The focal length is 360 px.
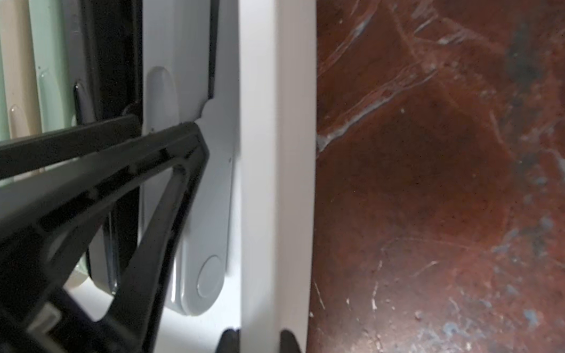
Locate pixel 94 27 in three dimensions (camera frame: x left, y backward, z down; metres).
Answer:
(0.074, -0.131, -0.055)

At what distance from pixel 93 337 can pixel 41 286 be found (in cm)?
2.3

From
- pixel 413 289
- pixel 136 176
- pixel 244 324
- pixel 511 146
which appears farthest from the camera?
pixel 413 289

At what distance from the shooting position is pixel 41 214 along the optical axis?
7.6cm

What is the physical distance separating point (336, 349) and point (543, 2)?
0.14 metres

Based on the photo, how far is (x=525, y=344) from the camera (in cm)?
13.0

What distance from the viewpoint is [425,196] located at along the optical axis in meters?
0.14

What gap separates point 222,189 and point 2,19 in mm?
132

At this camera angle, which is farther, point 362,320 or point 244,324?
point 362,320

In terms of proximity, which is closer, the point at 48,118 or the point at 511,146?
the point at 511,146

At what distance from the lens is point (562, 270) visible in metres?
0.12

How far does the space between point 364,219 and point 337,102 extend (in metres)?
0.04

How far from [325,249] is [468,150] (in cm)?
6.4

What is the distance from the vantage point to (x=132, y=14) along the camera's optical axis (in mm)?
141

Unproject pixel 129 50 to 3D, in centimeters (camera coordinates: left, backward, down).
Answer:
(6.5, -14.4, -5.0)

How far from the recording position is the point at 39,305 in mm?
75

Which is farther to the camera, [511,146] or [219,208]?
[219,208]

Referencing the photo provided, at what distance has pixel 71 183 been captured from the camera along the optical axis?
8.3 cm

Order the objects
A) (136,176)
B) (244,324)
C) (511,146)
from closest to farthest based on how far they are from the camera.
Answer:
(244,324) < (136,176) < (511,146)

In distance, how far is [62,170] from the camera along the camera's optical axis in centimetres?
8.6

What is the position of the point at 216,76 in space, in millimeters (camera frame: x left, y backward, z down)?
(27, -138, -37)

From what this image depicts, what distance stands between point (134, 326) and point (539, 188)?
129 mm

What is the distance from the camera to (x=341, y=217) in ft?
0.49
